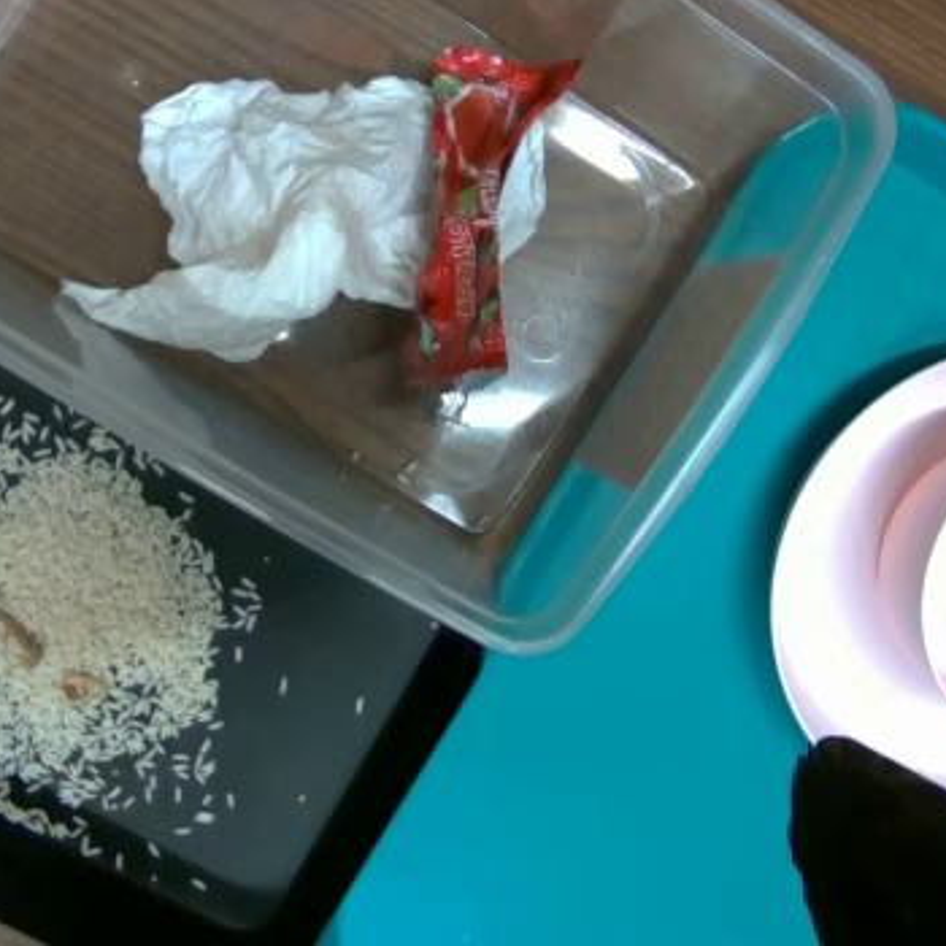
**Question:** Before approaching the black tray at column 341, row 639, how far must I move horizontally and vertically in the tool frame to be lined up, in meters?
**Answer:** 0.015 m left; 0.140 m down.

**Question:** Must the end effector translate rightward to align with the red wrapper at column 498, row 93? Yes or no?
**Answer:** Yes.

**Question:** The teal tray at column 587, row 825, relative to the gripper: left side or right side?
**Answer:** Right.

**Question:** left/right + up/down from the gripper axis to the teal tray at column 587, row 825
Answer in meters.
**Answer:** 0.084 m right; 0.215 m down.

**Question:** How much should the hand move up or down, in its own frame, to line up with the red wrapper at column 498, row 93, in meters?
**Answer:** 0.054 m up.

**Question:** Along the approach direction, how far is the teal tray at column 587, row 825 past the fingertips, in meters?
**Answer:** 0.182 m.

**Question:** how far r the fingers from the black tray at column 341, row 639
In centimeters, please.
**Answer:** 25.0 cm.

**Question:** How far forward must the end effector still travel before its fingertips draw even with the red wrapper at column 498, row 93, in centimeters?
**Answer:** 25.4 cm.

